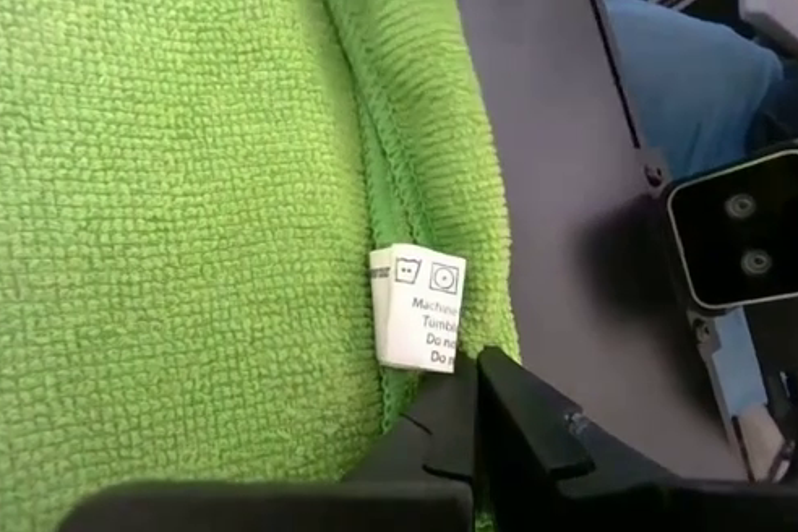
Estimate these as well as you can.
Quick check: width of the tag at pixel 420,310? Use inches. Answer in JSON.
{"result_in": 0.6}
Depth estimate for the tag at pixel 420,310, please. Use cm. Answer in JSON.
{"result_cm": 9.5}
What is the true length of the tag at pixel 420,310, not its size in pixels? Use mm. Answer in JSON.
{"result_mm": 23}
